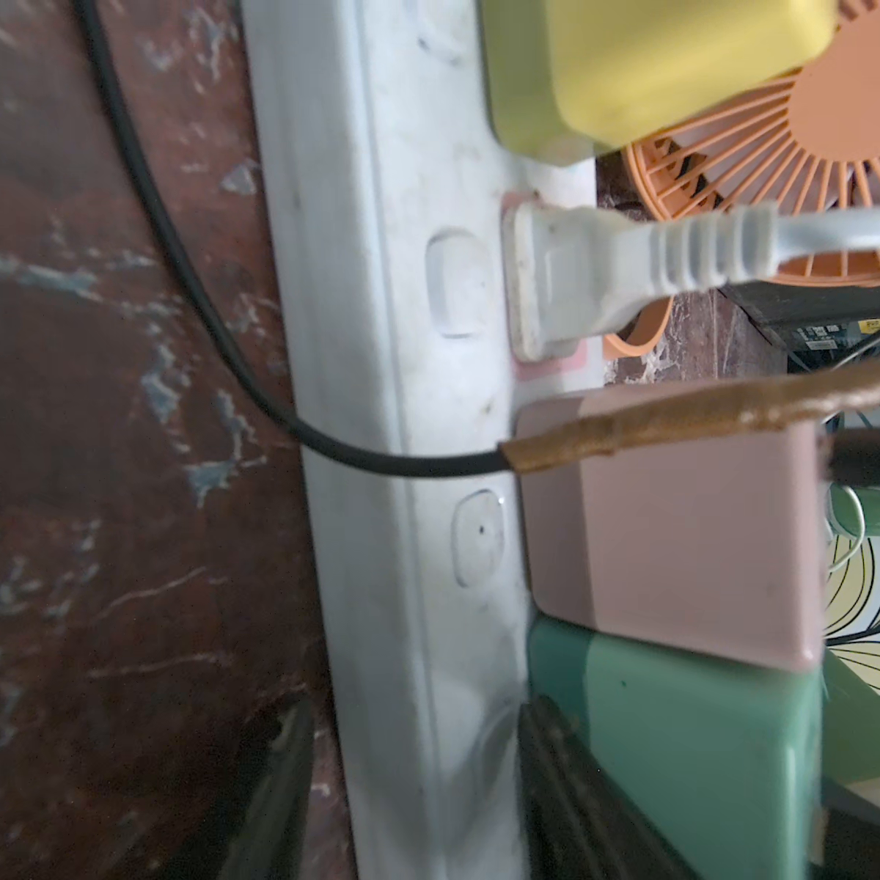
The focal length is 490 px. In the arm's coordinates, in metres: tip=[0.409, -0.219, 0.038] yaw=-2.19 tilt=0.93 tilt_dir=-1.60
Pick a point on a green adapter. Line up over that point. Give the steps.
Green adapter: pixel (702, 763)
Going straight down, the gripper lands at: (413, 717)
Offset right in the image: about 0.024 m
Offset up in the image: about -0.001 m
Image right, in the arm's axes = (cos(yaw), sin(yaw)) = (cos(-2.19), sin(-2.19)) = (-0.580, -0.814)
Image up, in the arm's axes = (-sin(yaw), cos(yaw)) = (0.814, -0.580)
Move = offset right * image right + offset up * image up = 0.024 * (-0.580, -0.814) + (-0.001) * (0.814, -0.580) = (-0.015, -0.019) m
Goal = tip + move = (0.409, -0.219) + (-0.015, -0.019) = (0.394, -0.238) m
Length of the move = sqrt((-0.015)^2 + (-0.019)^2) = 0.024 m
Lined up before moving (within 0.02 m)? 0.024 >= 0.02, so no
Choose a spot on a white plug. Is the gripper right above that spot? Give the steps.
White plug: pixel (571, 282)
Going straight down, the gripper lands at: (413, 717)
Offset right in the image: about 0.017 m
Offset up in the image: about 0.077 m
Image right, in the arm's axes = (cos(yaw), sin(yaw)) = (cos(-2.19), sin(-2.19)) = (-0.580, -0.814)
Image up, in the arm's axes = (-sin(yaw), cos(yaw)) = (0.814, -0.580)
Move = offset right * image right + offset up * image up = 0.017 * (-0.580, -0.814) + 0.077 * (0.814, -0.580) = (0.053, -0.058) m
Goal = tip + move = (0.409, -0.219) + (0.053, -0.058) = (0.462, -0.277) m
Length of the move = sqrt(0.053^2 + (-0.058)^2) = 0.079 m
Lined up (within 0.02 m)? 0.079 >= 0.02, so no
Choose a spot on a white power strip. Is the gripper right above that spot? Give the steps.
White power strip: pixel (372, 353)
Going straight down, the gripper lands at: (413, 717)
Offset right in the image: about -0.016 m
Offset up in the image: about 0.064 m
Image right, in the arm's axes = (cos(yaw), sin(yaw)) = (cos(-2.19), sin(-2.19)) = (-0.580, -0.814)
Image up, in the arm's axes = (-sin(yaw), cos(yaw)) = (0.814, -0.580)
Move = offset right * image right + offset up * image up = -0.016 * (-0.580, -0.814) + 0.064 * (0.814, -0.580) = (0.061, -0.024) m
Goal = tip + move = (0.409, -0.219) + (0.061, -0.024) = (0.470, -0.243) m
Length of the move = sqrt(0.061^2 + (-0.024)^2) = 0.066 m
Lined up (within 0.02 m)? 0.066 >= 0.02, so no
